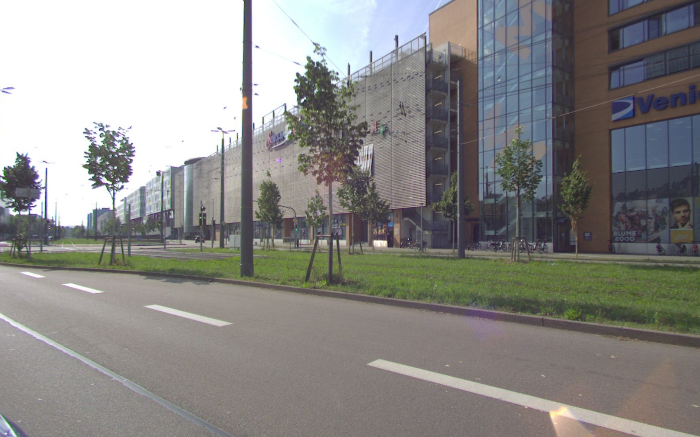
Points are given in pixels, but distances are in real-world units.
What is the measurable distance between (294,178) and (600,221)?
48.9 m

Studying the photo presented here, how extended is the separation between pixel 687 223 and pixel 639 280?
24754 mm

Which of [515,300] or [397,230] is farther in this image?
[397,230]

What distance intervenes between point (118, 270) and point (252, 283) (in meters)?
7.60

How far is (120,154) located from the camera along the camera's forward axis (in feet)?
60.8

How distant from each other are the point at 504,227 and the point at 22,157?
3821 cm

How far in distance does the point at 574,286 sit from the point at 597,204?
29.6 metres

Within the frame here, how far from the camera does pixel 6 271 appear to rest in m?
17.8

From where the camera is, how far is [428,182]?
161ft

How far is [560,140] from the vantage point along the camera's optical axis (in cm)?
3993

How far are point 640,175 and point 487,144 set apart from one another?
13279mm

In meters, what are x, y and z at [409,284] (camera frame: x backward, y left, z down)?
(-11.27, -1.58, 1.72)

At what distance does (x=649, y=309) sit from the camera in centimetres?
701

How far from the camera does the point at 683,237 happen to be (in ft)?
106

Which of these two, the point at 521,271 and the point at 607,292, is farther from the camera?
the point at 521,271

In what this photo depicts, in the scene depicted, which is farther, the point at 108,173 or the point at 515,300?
the point at 108,173

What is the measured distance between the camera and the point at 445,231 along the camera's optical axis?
48108 millimetres

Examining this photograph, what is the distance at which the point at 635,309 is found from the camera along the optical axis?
6952 mm

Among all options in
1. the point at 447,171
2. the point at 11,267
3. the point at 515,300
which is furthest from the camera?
the point at 447,171

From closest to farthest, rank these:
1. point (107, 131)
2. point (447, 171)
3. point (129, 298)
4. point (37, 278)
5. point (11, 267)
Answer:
point (129, 298) < point (37, 278) < point (107, 131) < point (11, 267) < point (447, 171)

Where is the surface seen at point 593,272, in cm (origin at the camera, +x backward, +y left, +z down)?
(-1618, -935, 200)

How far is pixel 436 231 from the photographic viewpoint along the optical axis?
47390 mm

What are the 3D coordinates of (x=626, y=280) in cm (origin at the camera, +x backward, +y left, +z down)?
(-1253, -821, 178)
